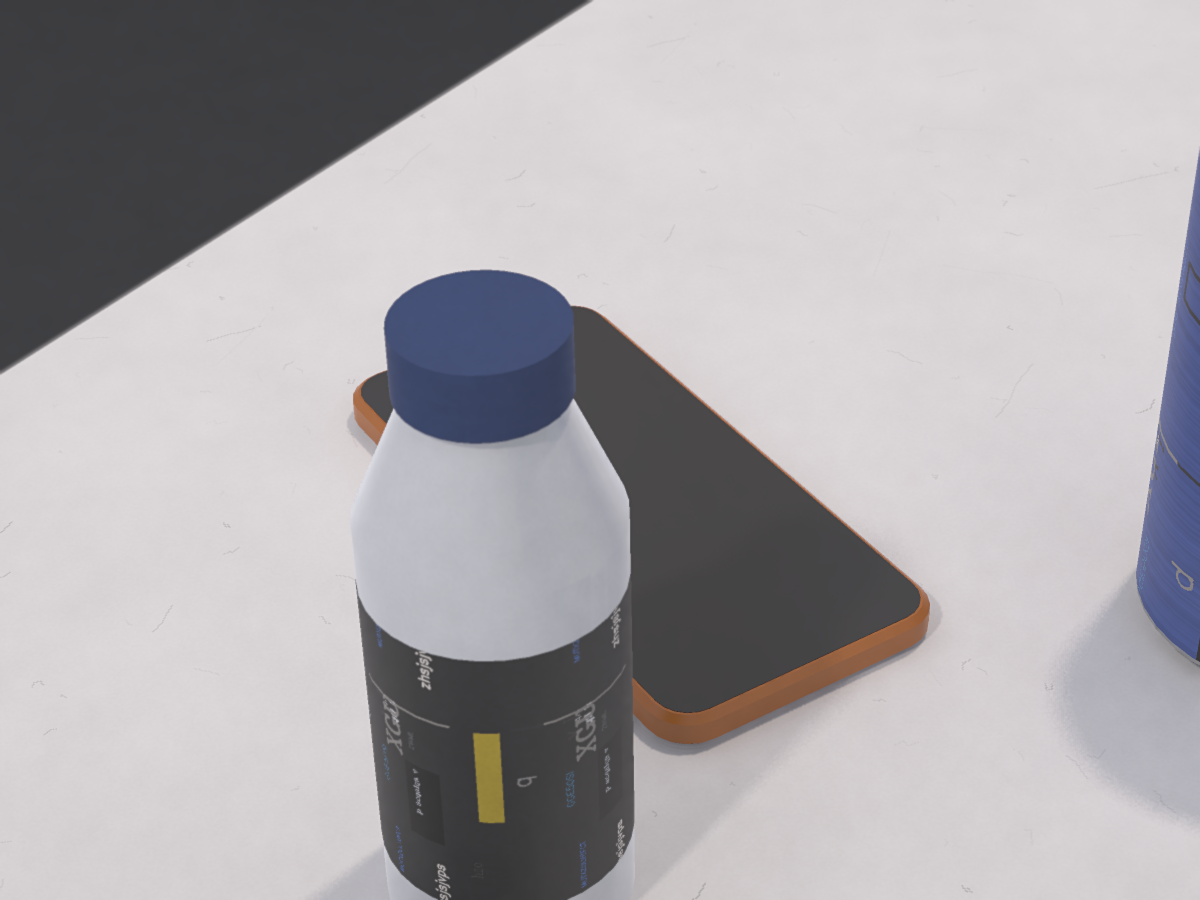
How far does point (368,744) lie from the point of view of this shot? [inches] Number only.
19.1
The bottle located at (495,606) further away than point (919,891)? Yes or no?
No.
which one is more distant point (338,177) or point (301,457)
point (338,177)
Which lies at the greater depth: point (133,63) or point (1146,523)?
point (133,63)
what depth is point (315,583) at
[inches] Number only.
20.7
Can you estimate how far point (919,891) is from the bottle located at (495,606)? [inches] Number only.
4.6
